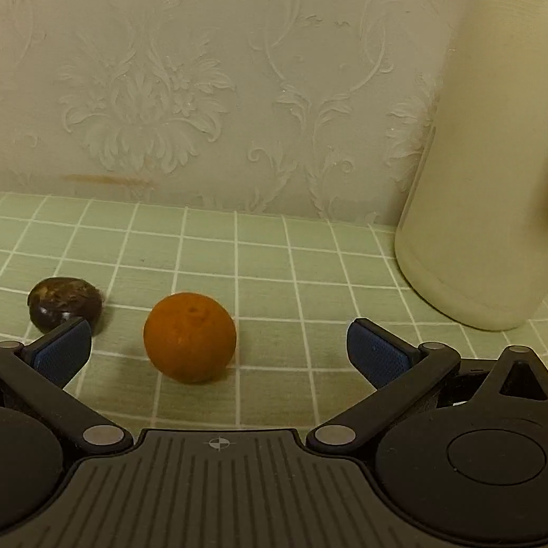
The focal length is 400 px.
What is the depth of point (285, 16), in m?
0.252
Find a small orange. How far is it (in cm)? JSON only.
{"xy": [188, 332], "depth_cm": 17.0}
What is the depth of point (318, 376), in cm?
19.2
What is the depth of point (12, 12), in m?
0.246
